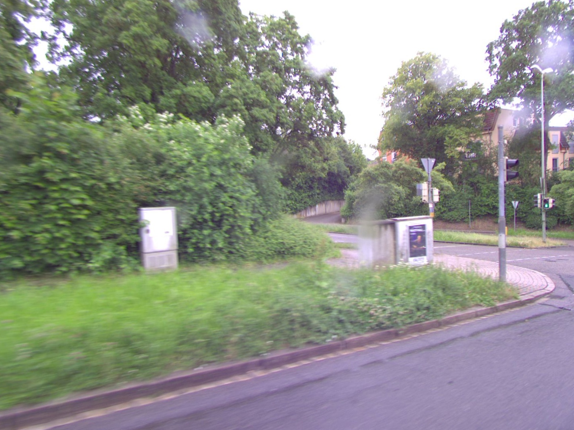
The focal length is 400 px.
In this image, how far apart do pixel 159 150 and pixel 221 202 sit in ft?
6.14

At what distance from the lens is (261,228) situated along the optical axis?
11875mm

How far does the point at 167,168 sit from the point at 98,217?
1993 millimetres

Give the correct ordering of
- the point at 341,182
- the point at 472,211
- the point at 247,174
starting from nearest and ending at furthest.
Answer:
1. the point at 247,174
2. the point at 472,211
3. the point at 341,182

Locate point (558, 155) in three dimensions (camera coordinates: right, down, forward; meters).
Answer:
(33.31, -7.08, 47.05)

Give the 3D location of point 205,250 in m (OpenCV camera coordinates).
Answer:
(-2.03, 0.86, 10.11)

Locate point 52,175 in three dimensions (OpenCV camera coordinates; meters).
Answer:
(-4.42, -0.71, 7.82)

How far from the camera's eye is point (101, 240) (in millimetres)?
8611

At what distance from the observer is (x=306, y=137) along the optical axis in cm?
2419

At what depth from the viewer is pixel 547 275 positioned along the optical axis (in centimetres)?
1041

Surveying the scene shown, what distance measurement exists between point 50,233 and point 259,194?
6.20 m

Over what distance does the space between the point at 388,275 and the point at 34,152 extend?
7183 millimetres

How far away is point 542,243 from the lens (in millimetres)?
22587

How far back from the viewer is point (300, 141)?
73.5 feet

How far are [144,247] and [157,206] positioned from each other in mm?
1250

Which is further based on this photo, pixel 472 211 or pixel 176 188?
pixel 472 211

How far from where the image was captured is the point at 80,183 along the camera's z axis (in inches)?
326

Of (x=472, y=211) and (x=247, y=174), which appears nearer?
(x=247, y=174)

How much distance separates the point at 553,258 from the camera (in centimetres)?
1547

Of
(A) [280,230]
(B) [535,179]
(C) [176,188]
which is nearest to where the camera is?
(C) [176,188]

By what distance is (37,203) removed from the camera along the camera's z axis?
809cm

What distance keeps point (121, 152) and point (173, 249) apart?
2.49 m

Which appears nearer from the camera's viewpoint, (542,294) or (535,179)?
(542,294)
